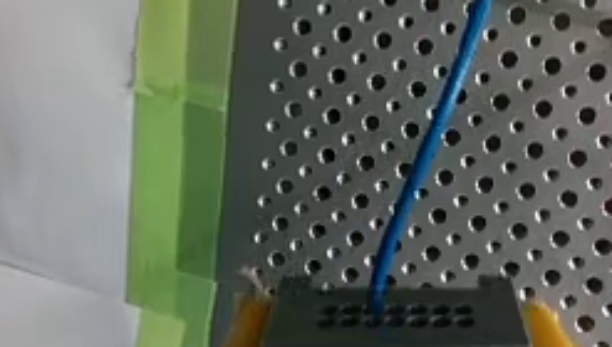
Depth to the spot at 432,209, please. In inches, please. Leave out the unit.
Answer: 14.3
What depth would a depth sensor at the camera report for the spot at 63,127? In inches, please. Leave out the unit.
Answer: 16.4
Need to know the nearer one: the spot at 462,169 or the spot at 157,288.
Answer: spot at 462,169
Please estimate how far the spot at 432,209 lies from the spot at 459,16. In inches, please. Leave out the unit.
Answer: 3.7
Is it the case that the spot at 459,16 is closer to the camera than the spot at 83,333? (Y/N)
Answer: Y
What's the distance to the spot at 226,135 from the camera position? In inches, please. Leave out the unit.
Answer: 15.3
